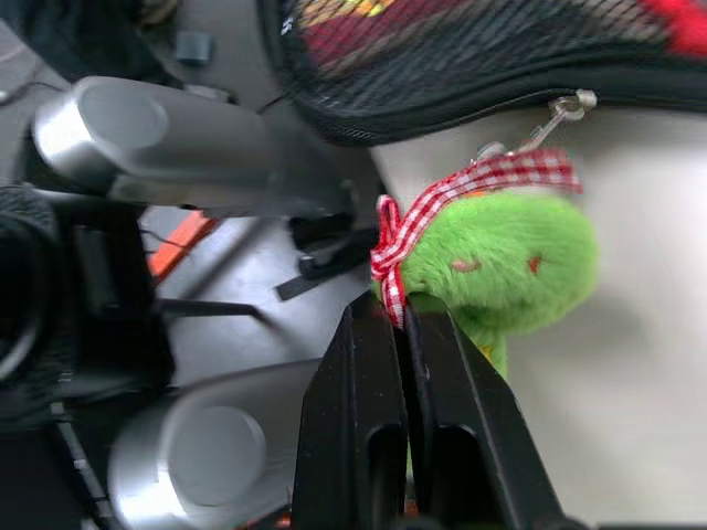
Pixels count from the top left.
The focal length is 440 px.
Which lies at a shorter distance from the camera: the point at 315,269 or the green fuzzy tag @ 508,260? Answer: the green fuzzy tag @ 508,260
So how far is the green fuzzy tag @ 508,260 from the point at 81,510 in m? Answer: 0.273 meters
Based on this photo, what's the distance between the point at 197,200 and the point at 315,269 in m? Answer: 0.517 meters
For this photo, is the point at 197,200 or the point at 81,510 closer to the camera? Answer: the point at 81,510
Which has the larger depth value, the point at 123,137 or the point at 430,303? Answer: the point at 123,137
